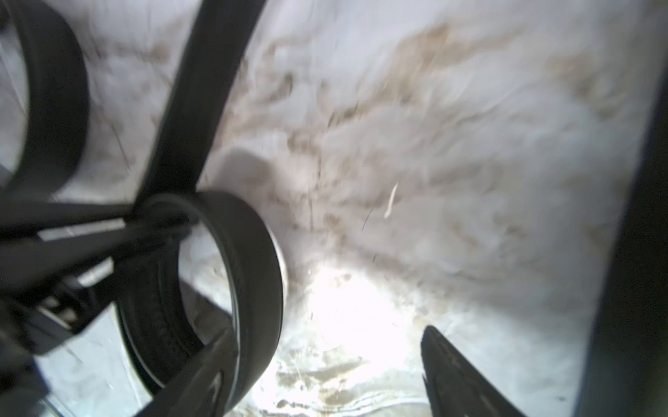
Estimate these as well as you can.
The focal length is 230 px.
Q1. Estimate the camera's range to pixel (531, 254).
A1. 11.4cm

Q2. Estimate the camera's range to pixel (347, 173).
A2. 13.7cm

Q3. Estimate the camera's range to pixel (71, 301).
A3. 11.8cm

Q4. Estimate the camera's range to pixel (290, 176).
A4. 14.7cm

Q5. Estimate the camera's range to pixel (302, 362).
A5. 15.4cm

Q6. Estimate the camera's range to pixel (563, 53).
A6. 10.5cm

